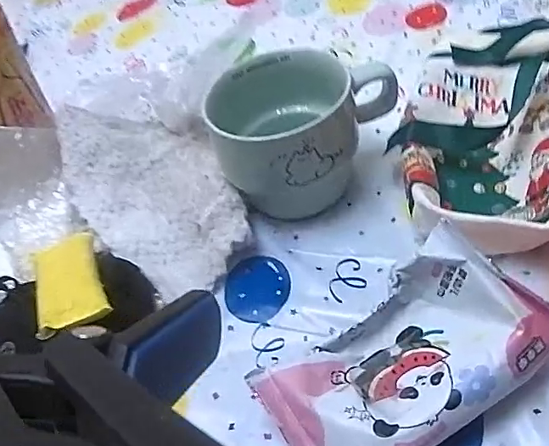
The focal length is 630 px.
In camera coordinates, point (68, 268) has a depth of 14.2 in.
Of point (176, 116) and point (221, 413), the more distant from the viewpoint is point (176, 116).
In terms of distance to the camera, between point (312, 78) and point (400, 332) the larger belongs to point (312, 78).
The z-distance from the camera to point (8, 129) is 16.0 in.
In this image, the depth of point (297, 298) is roughly 13.5 in.
